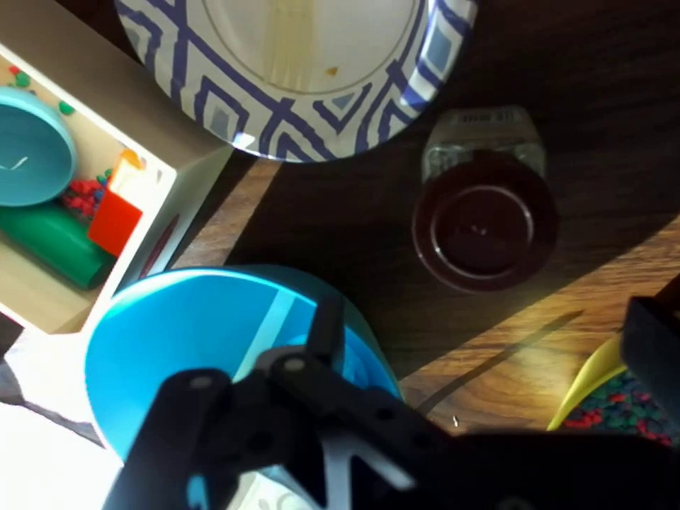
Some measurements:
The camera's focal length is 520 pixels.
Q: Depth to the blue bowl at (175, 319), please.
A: Measured from the camera, the blue bowl at (175, 319) is 317 millimetres away.
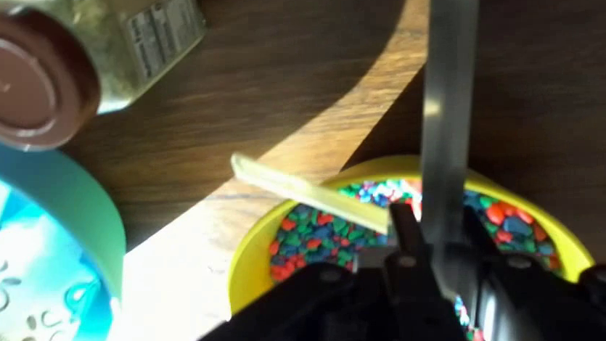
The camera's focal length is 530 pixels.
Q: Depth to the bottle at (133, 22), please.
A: Measured from the camera, the bottle at (133, 22) is 190 millimetres away.
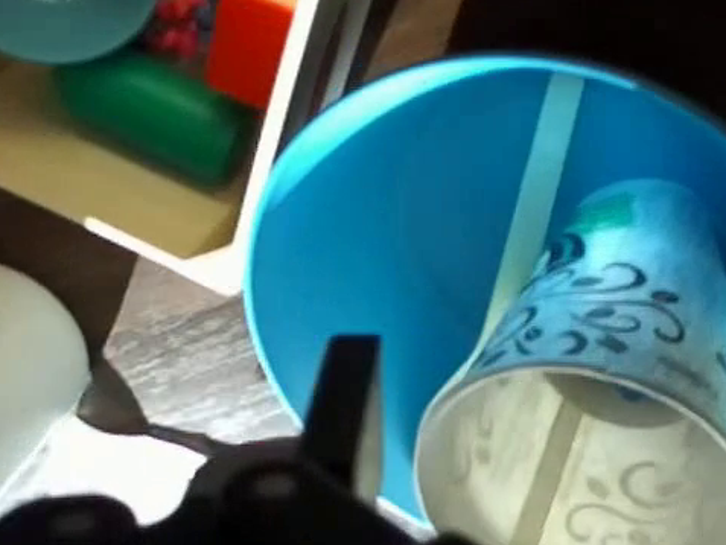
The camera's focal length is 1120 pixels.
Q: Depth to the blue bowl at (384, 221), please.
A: Measured from the camera, the blue bowl at (384, 221) is 377 millimetres away.
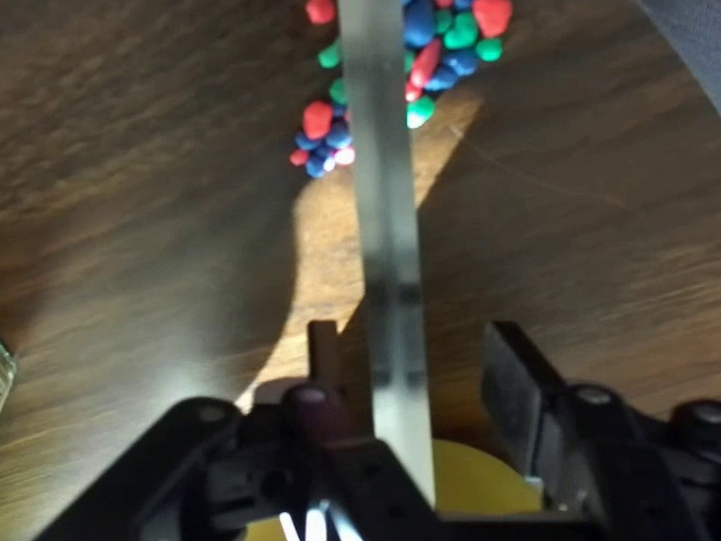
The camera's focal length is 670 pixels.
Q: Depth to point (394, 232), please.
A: Measured from the camera, point (394, 232) is 141 millimetres away.
